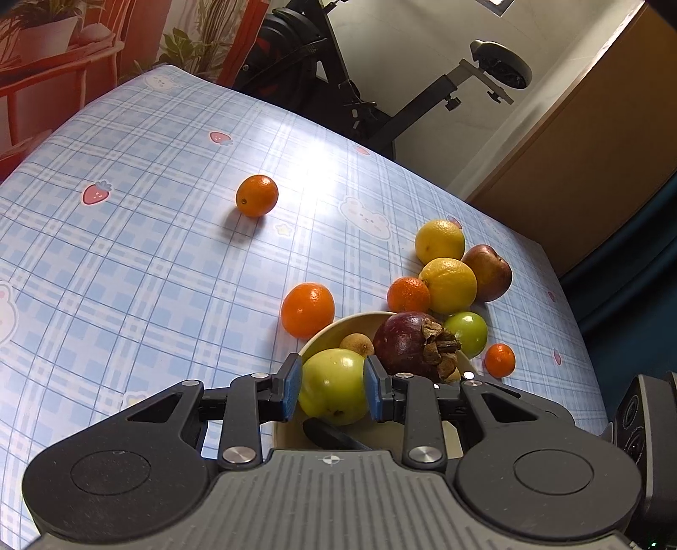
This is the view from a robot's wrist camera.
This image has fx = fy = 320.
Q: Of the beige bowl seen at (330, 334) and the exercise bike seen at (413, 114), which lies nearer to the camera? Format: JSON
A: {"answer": "beige bowl"}
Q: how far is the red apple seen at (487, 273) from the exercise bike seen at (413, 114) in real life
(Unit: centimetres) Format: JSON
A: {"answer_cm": 76.5}
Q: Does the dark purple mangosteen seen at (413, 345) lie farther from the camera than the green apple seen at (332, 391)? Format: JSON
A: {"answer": true}
